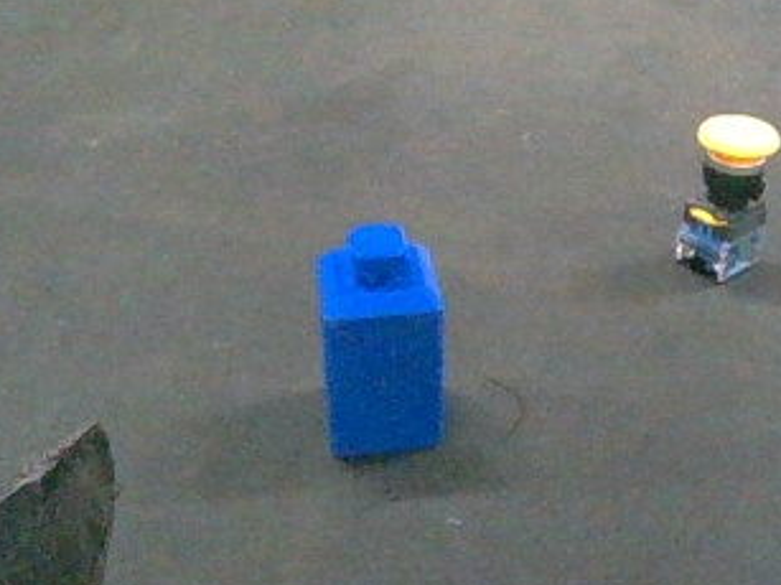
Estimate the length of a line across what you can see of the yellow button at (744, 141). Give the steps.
Real size ≈ 3.9 cm
Edge pixels: (698, 141), (779, 141)
Apparent size = 779 − 698 = 81 px
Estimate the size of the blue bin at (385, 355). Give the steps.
Real size ≈ 9.3 cm
Edge pixels: (377, 224), (392, 450)
Apparent size = √((392 − 377)² + (450 − 224)²) = 226 px
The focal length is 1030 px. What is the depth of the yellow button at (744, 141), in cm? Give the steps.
Distance = focal length × real size / apparent size = 1030 × 3.9 / 81 = 49.6 cm
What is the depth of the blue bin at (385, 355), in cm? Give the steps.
Distance = focal length × real size / apparent size = 1030 × 9.3 / 226 = 42.4 cm
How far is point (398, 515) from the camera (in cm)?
39.1
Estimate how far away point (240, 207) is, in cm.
59.9
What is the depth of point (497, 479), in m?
0.41
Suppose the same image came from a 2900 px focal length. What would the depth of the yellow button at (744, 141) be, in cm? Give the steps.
Distance = focal length × real size / apparent size = 2900 × 3.9 / 81 = 139.6 cm
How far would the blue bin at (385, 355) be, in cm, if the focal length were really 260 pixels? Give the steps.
Distance = focal length × real size / apparent size = 260 × 9.3 / 226 = 10.7 cm
